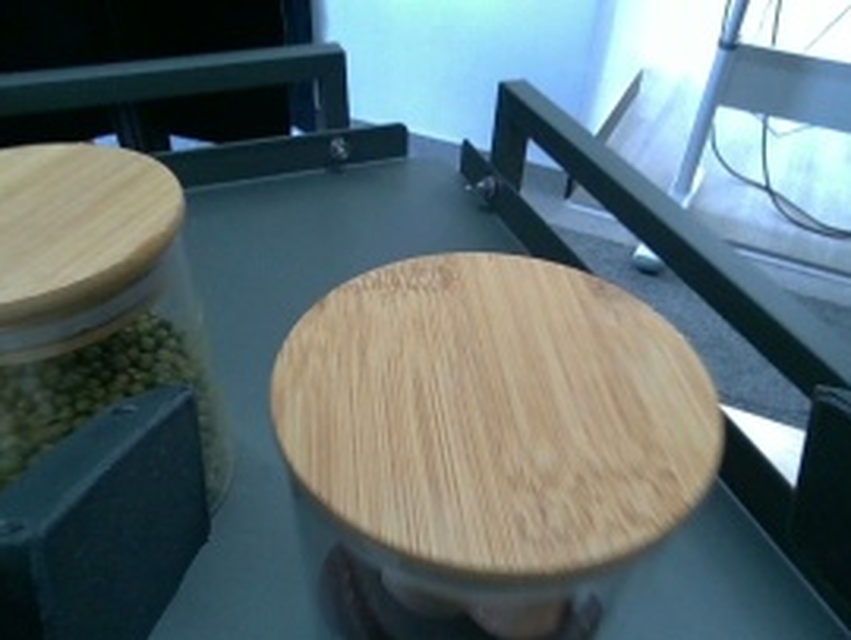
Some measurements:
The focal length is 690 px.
gripper aperture needed for the round bamboo lid near (496, 414)? (in millimetres) A rough figure will do. 64
